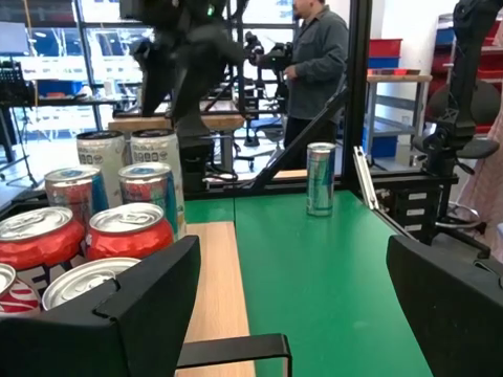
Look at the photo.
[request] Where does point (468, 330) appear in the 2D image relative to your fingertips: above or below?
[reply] below
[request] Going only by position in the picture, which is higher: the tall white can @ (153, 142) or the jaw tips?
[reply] the tall white can @ (153, 142)
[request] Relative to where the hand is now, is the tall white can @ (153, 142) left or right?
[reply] left
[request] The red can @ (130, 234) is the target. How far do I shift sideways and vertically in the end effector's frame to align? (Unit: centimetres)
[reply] 10.9 cm to the left, 6.0 cm down
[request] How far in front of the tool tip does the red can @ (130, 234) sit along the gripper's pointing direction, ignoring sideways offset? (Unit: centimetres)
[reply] about 12.8 cm
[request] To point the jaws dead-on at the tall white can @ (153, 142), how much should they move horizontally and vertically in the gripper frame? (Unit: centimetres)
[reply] 14.4 cm to the left, 2.9 cm down
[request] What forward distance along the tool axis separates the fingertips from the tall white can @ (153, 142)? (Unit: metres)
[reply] about 0.308 m
